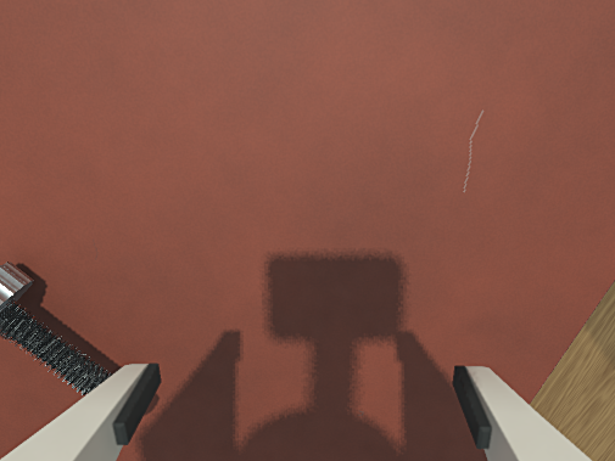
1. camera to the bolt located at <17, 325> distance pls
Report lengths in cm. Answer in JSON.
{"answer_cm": 15.6}
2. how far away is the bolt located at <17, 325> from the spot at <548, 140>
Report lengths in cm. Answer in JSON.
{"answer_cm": 18.7}
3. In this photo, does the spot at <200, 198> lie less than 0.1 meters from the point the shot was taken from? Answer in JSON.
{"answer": false}
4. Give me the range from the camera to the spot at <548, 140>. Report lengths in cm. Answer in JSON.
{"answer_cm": 15.1}
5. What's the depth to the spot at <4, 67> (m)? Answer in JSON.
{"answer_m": 0.147}
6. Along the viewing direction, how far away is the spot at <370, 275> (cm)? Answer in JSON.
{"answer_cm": 16.8}
